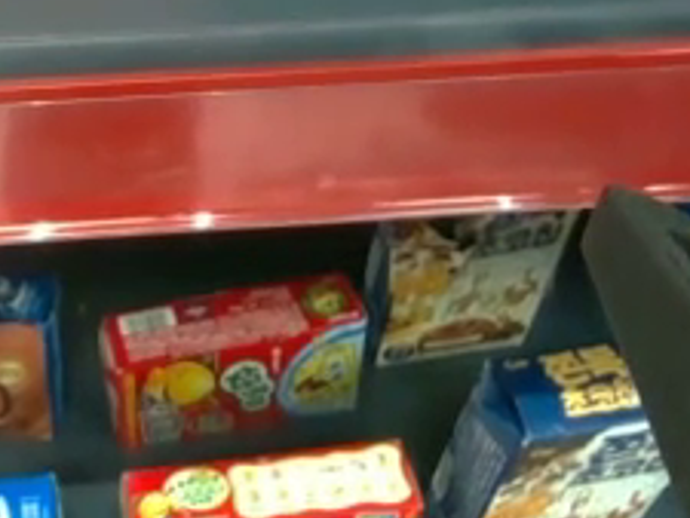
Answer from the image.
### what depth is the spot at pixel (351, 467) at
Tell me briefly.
435mm.

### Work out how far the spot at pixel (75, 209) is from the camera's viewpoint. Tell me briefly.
About 211mm from the camera.

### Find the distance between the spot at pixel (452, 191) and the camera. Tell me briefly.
238mm or so.

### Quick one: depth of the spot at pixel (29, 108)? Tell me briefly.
Roughly 198mm from the viewpoint.

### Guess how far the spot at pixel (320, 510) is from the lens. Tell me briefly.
419mm.

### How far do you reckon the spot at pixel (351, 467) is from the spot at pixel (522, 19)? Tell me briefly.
roughly 249mm

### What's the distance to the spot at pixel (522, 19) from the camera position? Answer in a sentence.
The camera is 231mm from the spot at pixel (522, 19).

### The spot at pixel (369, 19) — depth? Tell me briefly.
Depth: 221mm.

